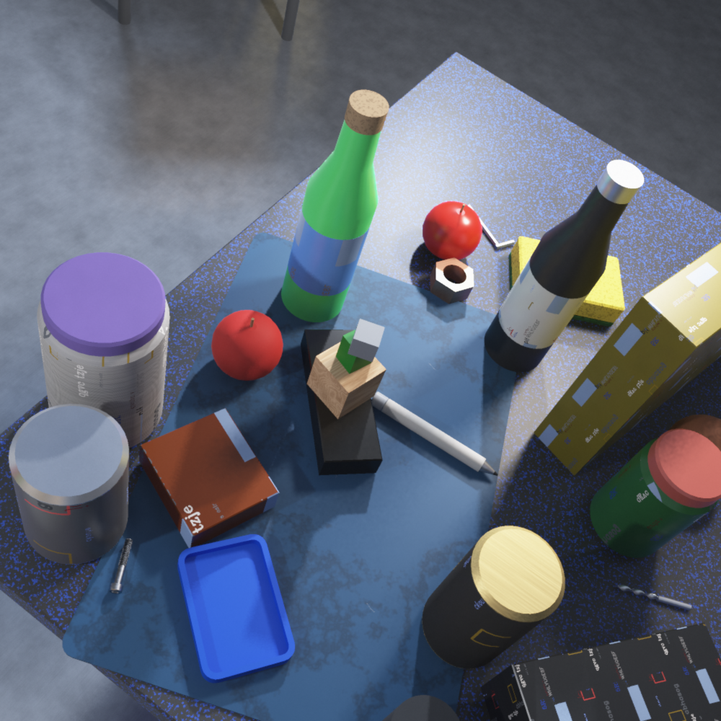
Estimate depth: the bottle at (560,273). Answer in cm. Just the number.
70.2
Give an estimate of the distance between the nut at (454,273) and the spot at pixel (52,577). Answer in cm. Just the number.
46.9
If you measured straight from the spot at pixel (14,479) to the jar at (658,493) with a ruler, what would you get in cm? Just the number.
46.4
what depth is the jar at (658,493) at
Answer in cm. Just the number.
65.3
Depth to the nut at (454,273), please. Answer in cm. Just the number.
85.6
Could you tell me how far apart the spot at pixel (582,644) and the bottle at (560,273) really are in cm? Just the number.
29.9
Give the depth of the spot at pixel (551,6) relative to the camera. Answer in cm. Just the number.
242.1
